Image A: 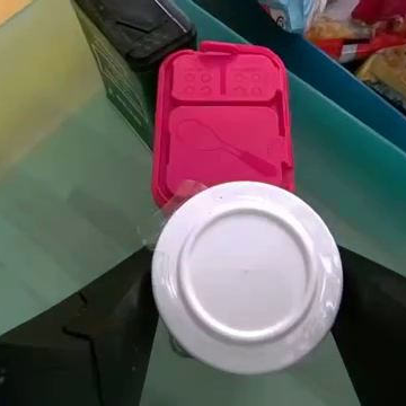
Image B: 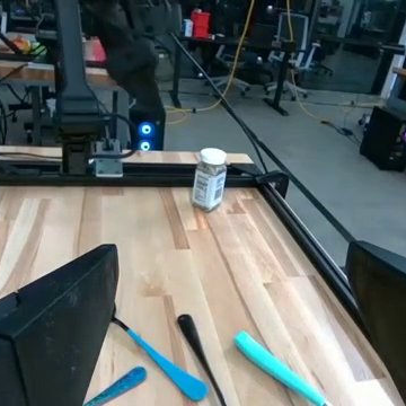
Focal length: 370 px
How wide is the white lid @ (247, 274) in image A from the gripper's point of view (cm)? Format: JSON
{"estimate_cm": 4.1}
